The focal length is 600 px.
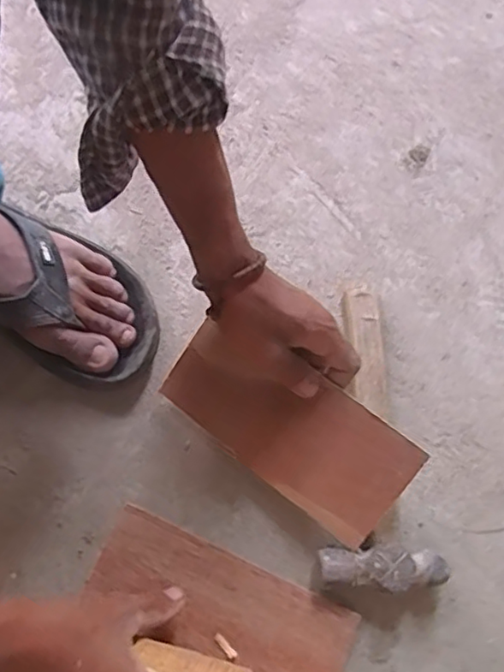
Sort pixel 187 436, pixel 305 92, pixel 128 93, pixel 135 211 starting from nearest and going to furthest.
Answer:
1. pixel 128 93
2. pixel 187 436
3. pixel 135 211
4. pixel 305 92

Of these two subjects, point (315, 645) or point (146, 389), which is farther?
point (146, 389)

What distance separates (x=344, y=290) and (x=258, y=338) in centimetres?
15.5

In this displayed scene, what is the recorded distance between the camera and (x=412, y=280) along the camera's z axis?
1.872ft

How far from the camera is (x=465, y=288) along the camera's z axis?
56.9cm

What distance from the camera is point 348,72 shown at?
0.652 metres

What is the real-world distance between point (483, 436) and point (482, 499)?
5.4 cm

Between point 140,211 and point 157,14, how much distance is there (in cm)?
24.9

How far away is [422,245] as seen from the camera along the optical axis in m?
0.585

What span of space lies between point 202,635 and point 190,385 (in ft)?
0.624

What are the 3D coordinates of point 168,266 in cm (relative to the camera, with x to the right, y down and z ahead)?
(-8.0, -6.3, 55.7)

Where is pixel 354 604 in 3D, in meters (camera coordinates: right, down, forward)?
(0.078, 0.209, 0.463)

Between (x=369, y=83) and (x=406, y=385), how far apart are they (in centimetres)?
32.5

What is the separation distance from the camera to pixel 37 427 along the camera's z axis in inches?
19.32

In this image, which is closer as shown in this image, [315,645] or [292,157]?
[315,645]

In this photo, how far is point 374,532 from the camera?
1.499 feet

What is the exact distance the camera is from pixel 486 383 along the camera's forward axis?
545 millimetres

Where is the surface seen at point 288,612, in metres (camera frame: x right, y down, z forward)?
(0.026, 0.210, 0.450)

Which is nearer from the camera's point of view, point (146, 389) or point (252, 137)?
point (146, 389)

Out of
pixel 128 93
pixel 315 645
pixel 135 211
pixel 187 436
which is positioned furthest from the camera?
pixel 135 211

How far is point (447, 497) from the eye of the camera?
1.647 feet

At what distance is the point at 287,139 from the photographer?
61.4cm

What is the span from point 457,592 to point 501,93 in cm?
49.5
